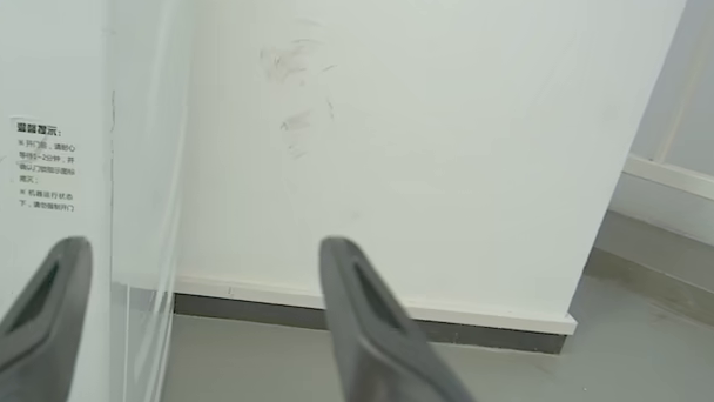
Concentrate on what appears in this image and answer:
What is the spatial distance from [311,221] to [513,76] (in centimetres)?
37.4

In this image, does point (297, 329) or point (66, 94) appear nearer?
point (66, 94)

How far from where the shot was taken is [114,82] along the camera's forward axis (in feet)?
0.886

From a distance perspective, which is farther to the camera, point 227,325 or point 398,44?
point 227,325

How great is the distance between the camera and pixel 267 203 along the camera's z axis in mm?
977

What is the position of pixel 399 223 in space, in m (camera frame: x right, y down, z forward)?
(0.067, 0.038, 1.026)

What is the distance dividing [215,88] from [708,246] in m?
1.360

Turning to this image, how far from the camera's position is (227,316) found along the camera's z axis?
1.041 m

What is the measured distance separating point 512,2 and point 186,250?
2.072ft

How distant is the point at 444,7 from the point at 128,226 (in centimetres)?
68.7

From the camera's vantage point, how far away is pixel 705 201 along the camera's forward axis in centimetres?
167.8

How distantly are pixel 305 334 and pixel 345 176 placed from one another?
0.294 meters

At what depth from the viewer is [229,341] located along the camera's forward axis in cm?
98.5

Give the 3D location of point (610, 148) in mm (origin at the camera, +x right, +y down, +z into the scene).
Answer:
(384, -81, 1044)

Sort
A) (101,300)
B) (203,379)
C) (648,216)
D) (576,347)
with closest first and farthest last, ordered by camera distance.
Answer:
(101,300) < (203,379) < (576,347) < (648,216)

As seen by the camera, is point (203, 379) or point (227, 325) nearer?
point (203, 379)

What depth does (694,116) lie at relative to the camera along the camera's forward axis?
1.618m

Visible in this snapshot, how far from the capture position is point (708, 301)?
1443 millimetres

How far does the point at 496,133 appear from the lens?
999mm

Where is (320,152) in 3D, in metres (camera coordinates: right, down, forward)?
(-0.060, -0.079, 0.960)

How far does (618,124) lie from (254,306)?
64.9 centimetres

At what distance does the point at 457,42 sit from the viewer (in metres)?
0.934

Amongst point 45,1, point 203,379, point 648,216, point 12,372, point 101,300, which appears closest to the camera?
point 12,372
